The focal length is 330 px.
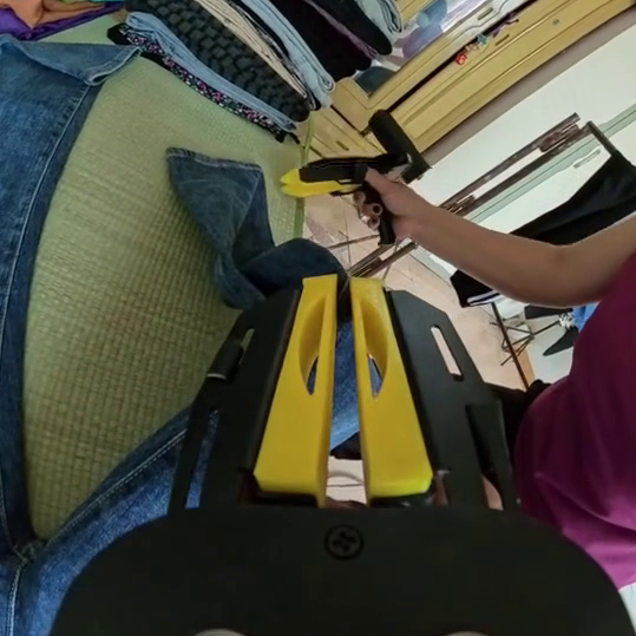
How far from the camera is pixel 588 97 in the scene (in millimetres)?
1212

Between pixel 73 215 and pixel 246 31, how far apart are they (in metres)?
0.467

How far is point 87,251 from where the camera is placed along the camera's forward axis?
314mm

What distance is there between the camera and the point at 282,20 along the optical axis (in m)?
0.474

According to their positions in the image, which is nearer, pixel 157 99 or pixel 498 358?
pixel 157 99

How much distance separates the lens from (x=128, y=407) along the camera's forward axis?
284 millimetres

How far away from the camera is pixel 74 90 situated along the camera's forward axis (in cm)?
34.0

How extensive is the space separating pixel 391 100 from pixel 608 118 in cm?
139.3

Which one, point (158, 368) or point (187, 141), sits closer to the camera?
point (158, 368)

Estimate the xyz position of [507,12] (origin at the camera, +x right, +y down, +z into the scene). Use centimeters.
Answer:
(86.0, -140.3, 96.2)

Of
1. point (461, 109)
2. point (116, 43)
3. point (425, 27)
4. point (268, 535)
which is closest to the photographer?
point (268, 535)

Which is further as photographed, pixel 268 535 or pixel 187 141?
pixel 187 141

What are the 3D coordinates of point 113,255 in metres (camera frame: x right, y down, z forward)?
(-0.232, -0.066, 0.335)

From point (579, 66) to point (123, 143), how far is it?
2065mm

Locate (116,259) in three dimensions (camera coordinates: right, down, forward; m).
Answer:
(-0.229, -0.062, 0.336)

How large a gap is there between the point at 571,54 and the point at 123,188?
6.929ft

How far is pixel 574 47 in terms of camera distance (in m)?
1.056

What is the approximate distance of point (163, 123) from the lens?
18.33 inches

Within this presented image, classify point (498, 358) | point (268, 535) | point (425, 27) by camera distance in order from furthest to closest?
1. point (498, 358)
2. point (425, 27)
3. point (268, 535)

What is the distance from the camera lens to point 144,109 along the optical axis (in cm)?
44.6

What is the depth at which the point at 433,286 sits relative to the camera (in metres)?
2.490

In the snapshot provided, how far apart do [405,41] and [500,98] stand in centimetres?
66.0

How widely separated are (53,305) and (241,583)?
33.6 cm
